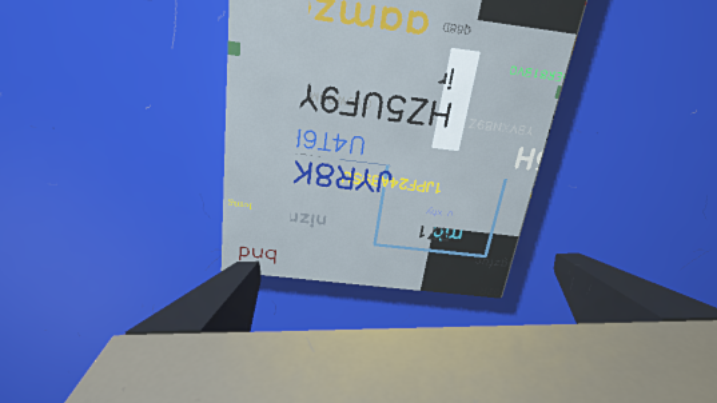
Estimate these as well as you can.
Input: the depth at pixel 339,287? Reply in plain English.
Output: Roughly 24 centimeters.
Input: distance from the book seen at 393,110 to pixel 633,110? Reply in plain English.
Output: Estimated: 11 centimeters.
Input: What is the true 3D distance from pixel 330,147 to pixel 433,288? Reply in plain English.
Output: roughly 8 centimeters
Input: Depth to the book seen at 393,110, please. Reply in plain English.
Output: Looks like 19 centimeters.
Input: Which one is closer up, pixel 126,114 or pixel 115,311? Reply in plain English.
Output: Looks like pixel 126,114.
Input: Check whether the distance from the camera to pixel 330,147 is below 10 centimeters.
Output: no
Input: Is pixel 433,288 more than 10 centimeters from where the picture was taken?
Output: yes
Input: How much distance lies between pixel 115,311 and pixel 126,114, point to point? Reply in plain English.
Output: I'd say 10 centimeters.
